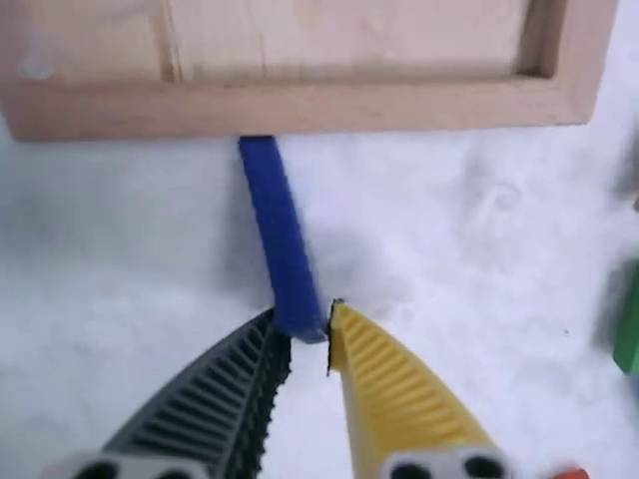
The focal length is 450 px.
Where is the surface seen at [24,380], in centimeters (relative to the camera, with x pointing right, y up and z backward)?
(-9.5, -4.5, -14.6)

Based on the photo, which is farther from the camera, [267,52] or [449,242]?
[449,242]

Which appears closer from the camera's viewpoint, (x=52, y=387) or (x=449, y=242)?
(x=449, y=242)

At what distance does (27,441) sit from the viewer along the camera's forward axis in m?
0.160

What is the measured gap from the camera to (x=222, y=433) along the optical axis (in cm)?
8.5

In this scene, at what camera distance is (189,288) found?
0.424 ft

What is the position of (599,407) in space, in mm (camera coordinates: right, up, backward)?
(95, -56, -153)

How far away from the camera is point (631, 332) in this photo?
128mm

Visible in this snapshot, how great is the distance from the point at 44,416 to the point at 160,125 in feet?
0.374

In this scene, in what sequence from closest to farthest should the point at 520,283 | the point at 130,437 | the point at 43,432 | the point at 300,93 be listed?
the point at 130,437 → the point at 300,93 → the point at 520,283 → the point at 43,432

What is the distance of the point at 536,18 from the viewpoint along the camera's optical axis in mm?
96

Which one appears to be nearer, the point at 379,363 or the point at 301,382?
the point at 379,363

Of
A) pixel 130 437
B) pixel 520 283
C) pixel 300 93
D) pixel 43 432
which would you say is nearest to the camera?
pixel 130 437

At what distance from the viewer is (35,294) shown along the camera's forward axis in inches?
5.12

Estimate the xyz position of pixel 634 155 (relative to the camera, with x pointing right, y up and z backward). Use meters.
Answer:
(0.077, 0.021, -0.111)

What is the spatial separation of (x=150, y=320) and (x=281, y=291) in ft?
0.155

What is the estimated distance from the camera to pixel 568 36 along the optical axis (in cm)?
9.8

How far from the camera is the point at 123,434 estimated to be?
82mm

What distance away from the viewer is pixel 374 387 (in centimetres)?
9.8

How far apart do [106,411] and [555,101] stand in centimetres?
16.2

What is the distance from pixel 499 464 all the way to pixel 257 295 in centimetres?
7.6

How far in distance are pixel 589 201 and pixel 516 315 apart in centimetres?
3.9

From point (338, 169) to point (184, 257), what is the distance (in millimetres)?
49
